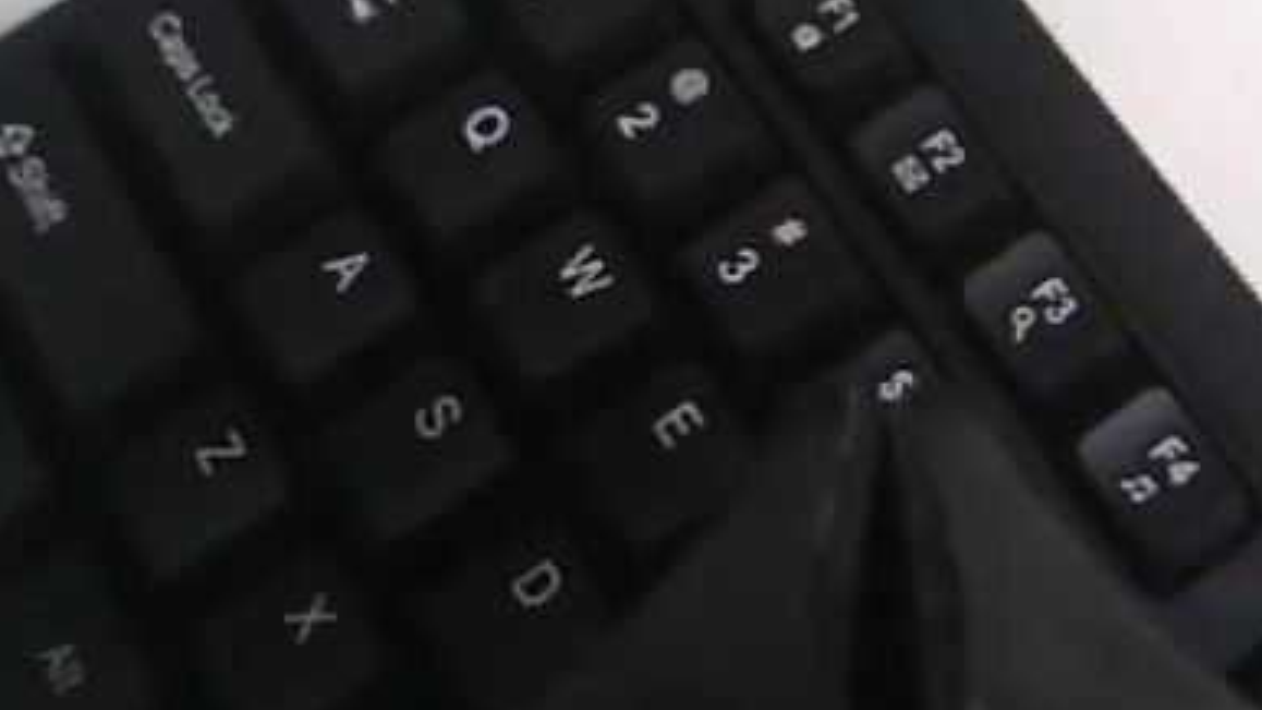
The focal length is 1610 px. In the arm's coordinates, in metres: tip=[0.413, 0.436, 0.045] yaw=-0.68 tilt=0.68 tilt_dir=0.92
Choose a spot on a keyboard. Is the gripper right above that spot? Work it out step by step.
Keyboard: at (325, 305)
Going straight down, the gripper lands at: (873, 610)
Error right in the image ≈ -0.055 m
Error up in the image ≈ 0.028 m
Image right, in the arm's axes = (cos(yaw), sin(yaw)) = (cos(-0.68), sin(-0.68)) = (0.778, -0.629)
Image up, in the arm's axes = (-sin(yaw), cos(yaw)) = (0.629, 0.778)
Move = error right * image right + error up * image up = -0.055 * (0.778, -0.629) + 0.028 * (0.629, 0.778) = (-0.025, 0.056) m
Target = tip + move = (0.413, 0.436) + (-0.025, 0.056) = (0.388, 0.492) m
Distance to move = sqrt((-0.025)^2 + 0.056^2) = 0.061 m
Lined up (within 0.02 m)? 0.061 >= 0.02, so no
